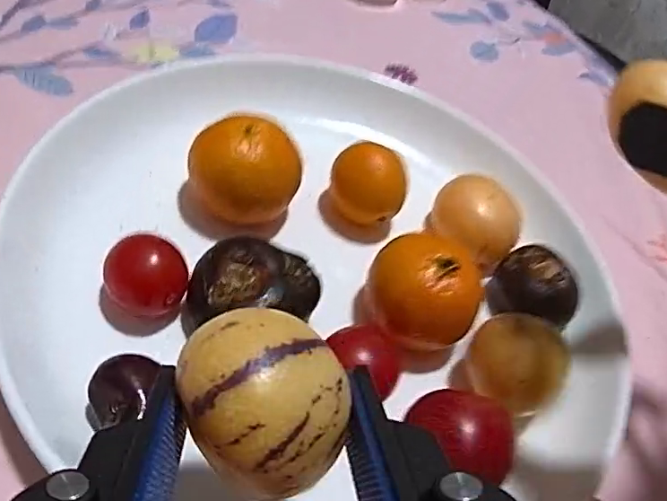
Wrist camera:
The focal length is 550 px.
Operator: If the dark purple fruit at <117, 391> is tapped gently on its right side as the camera sees it, so it shifts a bit, are the yellow fruit at <262, 391> and the dark purple fruit at <117, 391> further apart or closer together afterwards?
Robot: further apart
Operator: Would shoving the white plate at <108, 176> leftward bring it closer to the middle of the picture?
Robot: no
Operator: Project the centers of the dark purple fruit at <117, 391> and the orange at <247, 168> onto the image's horizontal axis. Which end of the resulting interval, right or left, comes from the orange at <247, 168>?
Robot: right
Operator: If they were exactly equal in size, which would fill less of the frame: the yellow fruit at <262, 391> or the orange at <247, 168>?
Robot: the orange
